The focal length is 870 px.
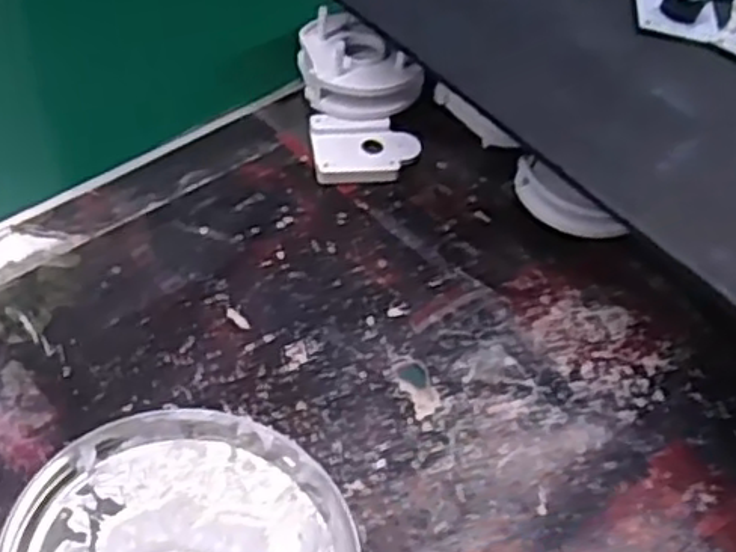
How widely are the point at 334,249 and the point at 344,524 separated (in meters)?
0.15

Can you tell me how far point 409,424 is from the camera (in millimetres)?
364

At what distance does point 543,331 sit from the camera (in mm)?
410

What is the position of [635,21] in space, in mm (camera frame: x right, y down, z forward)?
(134, -125, 497)

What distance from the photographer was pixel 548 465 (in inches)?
14.07

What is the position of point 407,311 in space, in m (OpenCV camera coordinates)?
(0.017, 0.018, 0.408)

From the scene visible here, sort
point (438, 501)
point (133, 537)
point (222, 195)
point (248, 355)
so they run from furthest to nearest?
point (222, 195) > point (248, 355) > point (438, 501) > point (133, 537)

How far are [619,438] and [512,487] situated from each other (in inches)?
2.14

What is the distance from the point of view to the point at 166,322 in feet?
1.26

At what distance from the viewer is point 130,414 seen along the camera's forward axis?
343 mm

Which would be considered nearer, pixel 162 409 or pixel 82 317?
pixel 162 409

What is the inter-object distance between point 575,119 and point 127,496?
0.26 m

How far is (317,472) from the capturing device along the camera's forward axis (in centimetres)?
33.1

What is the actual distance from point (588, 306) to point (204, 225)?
0.611 feet

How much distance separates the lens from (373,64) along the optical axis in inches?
19.26

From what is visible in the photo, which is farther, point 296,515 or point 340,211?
point 340,211

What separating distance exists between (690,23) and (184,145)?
0.883 ft

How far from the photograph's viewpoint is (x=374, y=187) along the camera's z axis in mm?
466

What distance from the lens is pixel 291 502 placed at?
1.085ft

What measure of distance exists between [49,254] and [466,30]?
226mm

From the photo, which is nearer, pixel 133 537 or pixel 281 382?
pixel 133 537

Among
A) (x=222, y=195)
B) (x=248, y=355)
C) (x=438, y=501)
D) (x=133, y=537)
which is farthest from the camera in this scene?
(x=222, y=195)

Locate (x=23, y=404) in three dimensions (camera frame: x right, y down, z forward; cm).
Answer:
(-14.4, 5.3, 34.5)
